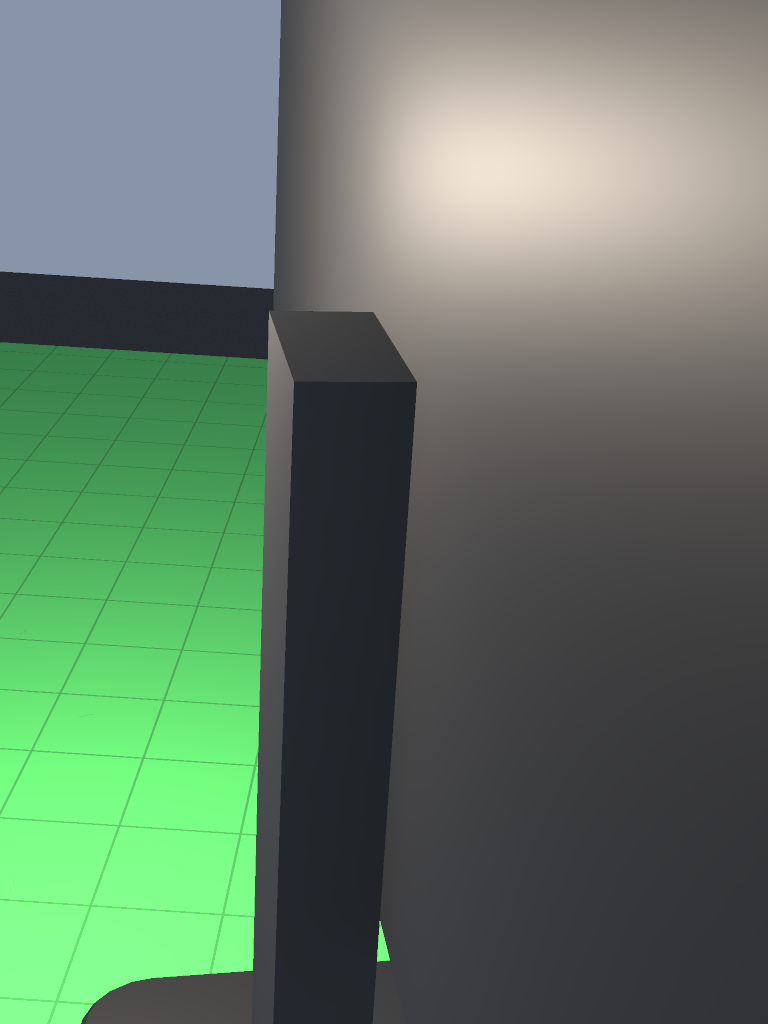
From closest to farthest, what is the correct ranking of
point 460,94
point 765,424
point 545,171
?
point 765,424, point 545,171, point 460,94

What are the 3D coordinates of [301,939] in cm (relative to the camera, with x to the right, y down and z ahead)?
(-2.0, 10.3, 32.2)

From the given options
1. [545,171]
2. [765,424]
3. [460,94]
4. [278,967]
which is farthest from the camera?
[278,967]

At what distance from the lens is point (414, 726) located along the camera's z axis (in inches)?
11.28

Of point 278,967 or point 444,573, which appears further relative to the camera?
point 278,967

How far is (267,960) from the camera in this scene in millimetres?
345

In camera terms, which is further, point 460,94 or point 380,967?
point 380,967

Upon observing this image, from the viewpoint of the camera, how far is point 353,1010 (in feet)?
1.095

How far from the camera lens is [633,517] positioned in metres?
0.157

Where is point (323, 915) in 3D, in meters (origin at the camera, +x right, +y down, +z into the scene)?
(-0.014, 0.096, 0.321)

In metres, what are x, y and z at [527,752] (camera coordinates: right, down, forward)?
(0.022, 0.036, 0.202)

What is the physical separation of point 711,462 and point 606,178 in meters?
0.047

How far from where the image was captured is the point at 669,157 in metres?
0.145

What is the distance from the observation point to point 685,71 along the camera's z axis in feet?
0.460

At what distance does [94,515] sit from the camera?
2.939 ft

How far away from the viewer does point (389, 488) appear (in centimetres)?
28.0

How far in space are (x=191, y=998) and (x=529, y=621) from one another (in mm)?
335

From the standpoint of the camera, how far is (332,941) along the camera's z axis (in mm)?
324

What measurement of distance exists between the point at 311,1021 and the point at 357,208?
0.207 meters

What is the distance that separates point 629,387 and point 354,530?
0.131m

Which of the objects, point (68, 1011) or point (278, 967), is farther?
point (68, 1011)

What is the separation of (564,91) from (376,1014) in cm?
38.1

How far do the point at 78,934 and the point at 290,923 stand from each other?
0.768 feet
